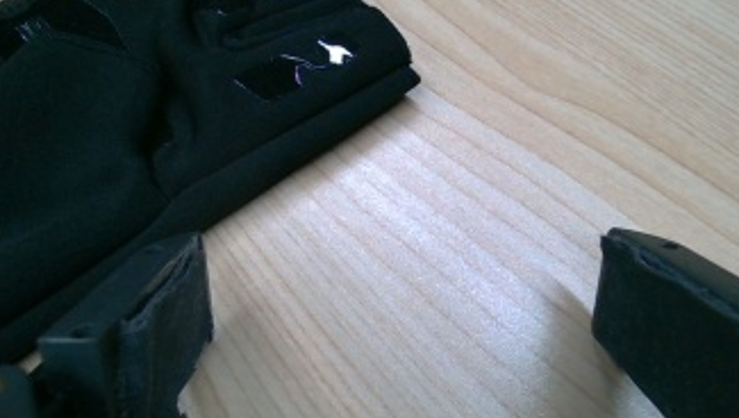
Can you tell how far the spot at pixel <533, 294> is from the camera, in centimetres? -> ~10.8 cm.
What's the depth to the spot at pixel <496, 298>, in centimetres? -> ~10.7 cm.
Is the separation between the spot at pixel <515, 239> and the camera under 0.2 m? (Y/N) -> Y.
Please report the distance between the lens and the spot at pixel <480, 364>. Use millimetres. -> ~100 mm.
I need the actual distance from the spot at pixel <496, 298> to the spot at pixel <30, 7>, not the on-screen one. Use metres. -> ~0.125 m.
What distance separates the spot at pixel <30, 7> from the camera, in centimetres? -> ~11.4 cm.
